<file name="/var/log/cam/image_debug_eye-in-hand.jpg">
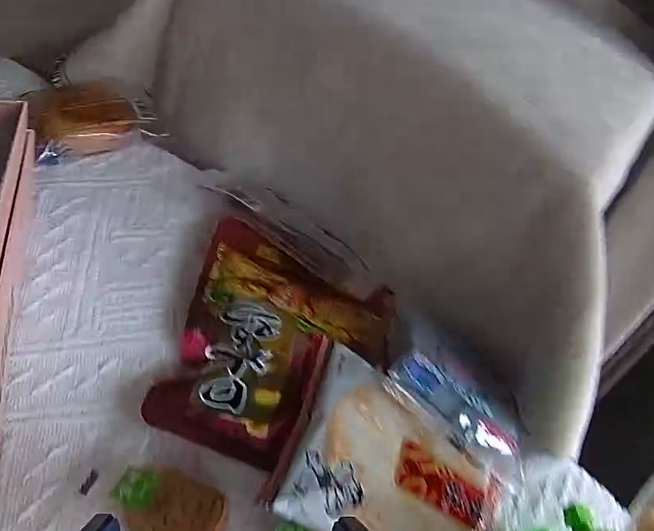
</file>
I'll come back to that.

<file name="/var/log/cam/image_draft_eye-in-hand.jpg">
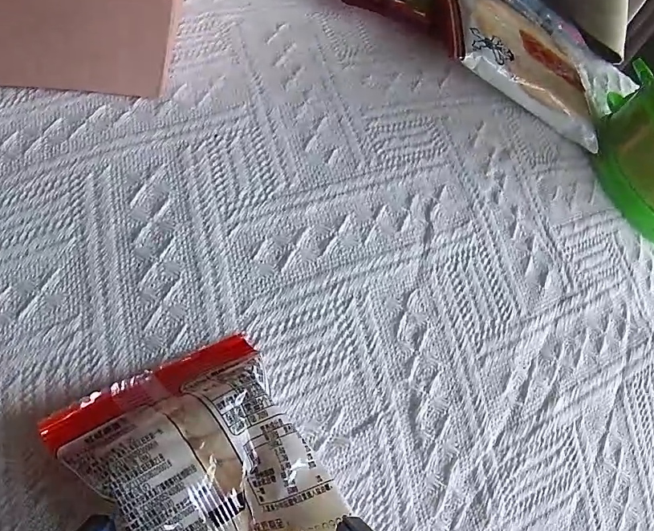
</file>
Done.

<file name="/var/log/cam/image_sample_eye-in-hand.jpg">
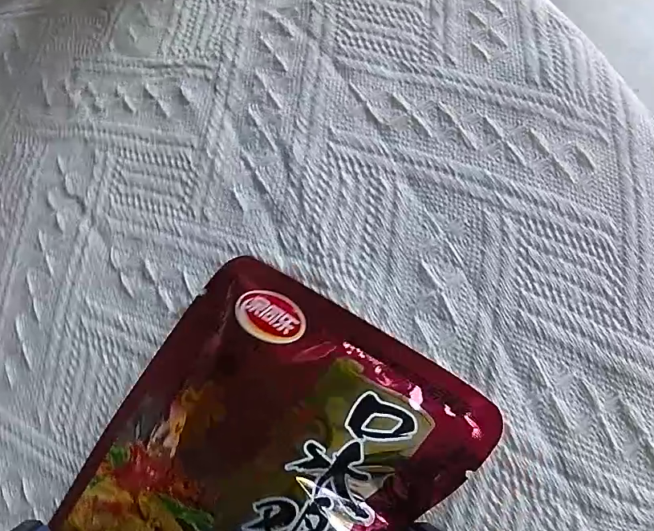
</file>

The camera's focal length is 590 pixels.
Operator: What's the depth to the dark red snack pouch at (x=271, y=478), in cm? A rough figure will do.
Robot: 12 centimetres
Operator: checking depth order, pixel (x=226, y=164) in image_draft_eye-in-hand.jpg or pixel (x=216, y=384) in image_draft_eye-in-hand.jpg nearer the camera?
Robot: pixel (x=216, y=384) in image_draft_eye-in-hand.jpg
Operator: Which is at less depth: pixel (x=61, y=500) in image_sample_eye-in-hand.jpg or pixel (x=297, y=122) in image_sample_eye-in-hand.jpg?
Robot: pixel (x=61, y=500) in image_sample_eye-in-hand.jpg
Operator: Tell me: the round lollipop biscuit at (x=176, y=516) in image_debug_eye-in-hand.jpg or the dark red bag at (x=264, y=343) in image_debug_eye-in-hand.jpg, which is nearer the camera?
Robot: the round lollipop biscuit
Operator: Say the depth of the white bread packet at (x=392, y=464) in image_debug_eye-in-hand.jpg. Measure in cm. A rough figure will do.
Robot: 21 centimetres
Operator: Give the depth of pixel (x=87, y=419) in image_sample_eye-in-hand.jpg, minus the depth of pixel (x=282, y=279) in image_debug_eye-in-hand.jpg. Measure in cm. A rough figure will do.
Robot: -9 centimetres
